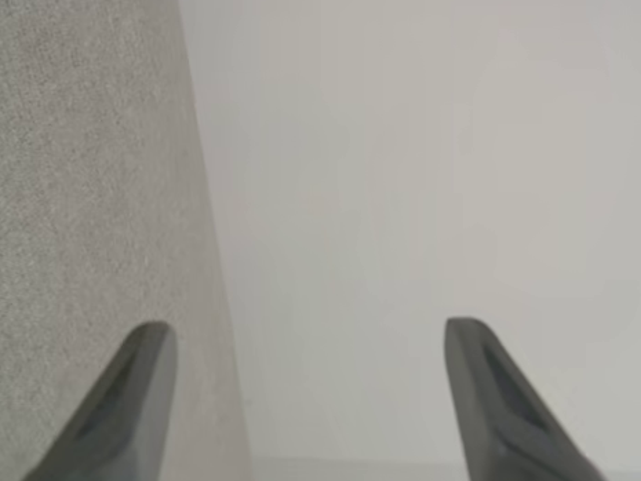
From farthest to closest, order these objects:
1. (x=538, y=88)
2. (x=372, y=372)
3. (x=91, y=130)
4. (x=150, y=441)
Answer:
1. (x=372, y=372)
2. (x=538, y=88)
3. (x=91, y=130)
4. (x=150, y=441)

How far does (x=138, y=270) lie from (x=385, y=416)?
58.7 centimetres

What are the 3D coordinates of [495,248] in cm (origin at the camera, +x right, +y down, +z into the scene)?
(17.2, 0.9, 66.8)

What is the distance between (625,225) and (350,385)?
352mm

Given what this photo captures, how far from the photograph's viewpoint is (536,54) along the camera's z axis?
0.555m

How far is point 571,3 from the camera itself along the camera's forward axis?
52.8 cm

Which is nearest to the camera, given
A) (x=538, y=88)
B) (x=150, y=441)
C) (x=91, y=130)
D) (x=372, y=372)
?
(x=150, y=441)

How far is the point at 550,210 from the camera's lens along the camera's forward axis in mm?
636

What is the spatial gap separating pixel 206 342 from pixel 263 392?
0.442 metres

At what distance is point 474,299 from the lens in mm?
705

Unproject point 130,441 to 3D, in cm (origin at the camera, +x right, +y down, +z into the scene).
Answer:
(-2.3, 2.4, 8.1)

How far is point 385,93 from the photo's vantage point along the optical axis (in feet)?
1.942

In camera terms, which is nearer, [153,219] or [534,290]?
[153,219]

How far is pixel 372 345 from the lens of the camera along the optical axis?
76.3 cm

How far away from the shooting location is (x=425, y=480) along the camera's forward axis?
2.988 ft

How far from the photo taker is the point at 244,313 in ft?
2.482

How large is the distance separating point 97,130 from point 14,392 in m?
0.102

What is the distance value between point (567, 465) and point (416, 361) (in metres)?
0.706

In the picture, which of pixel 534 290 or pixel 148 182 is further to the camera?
pixel 534 290

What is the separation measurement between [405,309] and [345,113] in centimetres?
23.3

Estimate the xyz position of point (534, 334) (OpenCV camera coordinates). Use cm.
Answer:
(22.7, 10.0, 72.3)

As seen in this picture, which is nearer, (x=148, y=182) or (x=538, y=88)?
(x=148, y=182)

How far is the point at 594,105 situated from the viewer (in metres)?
0.572
